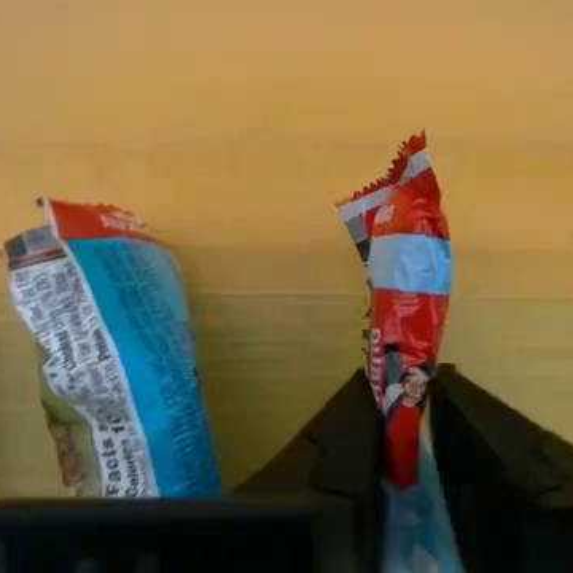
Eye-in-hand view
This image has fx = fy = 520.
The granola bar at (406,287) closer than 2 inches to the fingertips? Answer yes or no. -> yes
